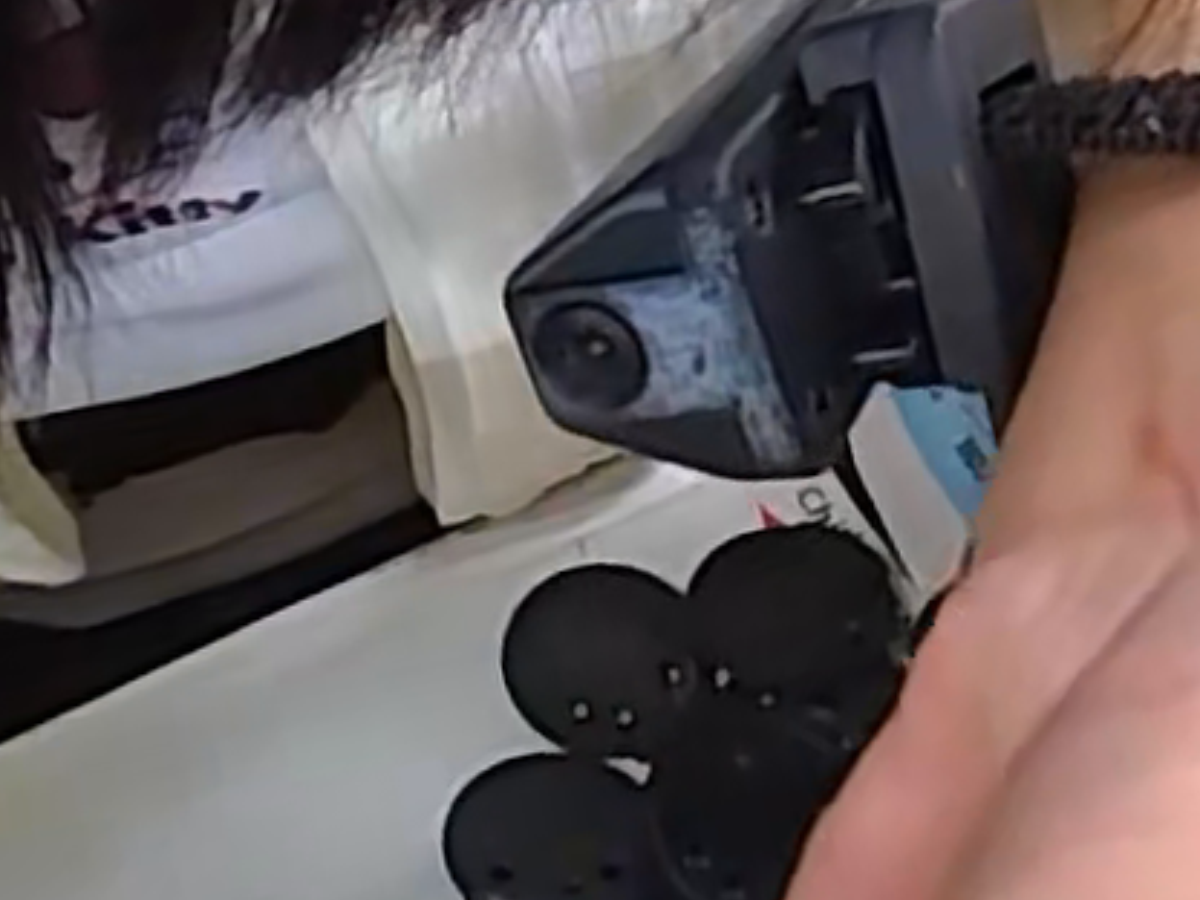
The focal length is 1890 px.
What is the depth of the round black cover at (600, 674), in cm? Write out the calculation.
Edge pixels: (500, 664), (700, 664)
Physical size ~ 2.9 cm
Size in the image = 700 - 500 = 200 px
Distance = focal length * physical size / size in the image = 1890 * 2.9 / 200 = 27.4 cm
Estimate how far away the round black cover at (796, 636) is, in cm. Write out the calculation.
Edge pixels: (690, 623), (907, 623)
Physical size ~ 3.2 cm
Size in the image = 907 - 690 = 217 px
Distance = focal length * physical size / size in the image = 1890 * 3.2 / 217 = 27.9 cm
